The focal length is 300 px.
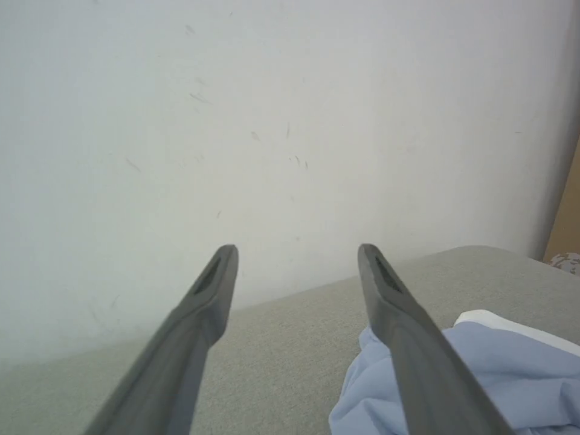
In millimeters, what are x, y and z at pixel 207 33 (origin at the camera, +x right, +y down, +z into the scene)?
(-128, -284, 456)

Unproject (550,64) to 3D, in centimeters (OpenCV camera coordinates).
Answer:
(72.4, -42.7, 74.8)

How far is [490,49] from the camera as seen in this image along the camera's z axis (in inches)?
25.95

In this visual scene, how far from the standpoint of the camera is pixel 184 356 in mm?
65

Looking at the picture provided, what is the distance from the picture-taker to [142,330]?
56.4 centimetres

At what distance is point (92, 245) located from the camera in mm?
491

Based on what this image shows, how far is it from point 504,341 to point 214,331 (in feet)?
0.993

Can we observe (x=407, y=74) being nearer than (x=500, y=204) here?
Yes

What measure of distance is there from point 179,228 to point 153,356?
498mm

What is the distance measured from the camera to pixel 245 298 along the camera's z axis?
62.7 centimetres

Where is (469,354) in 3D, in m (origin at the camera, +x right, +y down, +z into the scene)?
(0.167, 0.129, 0.268)

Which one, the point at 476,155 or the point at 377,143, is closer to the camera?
the point at 377,143

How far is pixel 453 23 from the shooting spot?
1.986ft

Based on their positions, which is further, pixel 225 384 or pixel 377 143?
pixel 377 143

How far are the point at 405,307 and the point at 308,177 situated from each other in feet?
1.737

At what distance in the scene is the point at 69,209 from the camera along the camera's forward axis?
46.4 centimetres

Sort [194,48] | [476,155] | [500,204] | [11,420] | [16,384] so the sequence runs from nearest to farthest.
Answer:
[11,420], [16,384], [194,48], [476,155], [500,204]

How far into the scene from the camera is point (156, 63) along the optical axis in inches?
17.47

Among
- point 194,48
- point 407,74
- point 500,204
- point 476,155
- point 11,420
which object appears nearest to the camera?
point 11,420

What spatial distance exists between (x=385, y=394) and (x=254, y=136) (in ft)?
1.405

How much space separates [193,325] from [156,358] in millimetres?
11

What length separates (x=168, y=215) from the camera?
51.9 centimetres

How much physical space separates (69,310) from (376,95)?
0.679 m
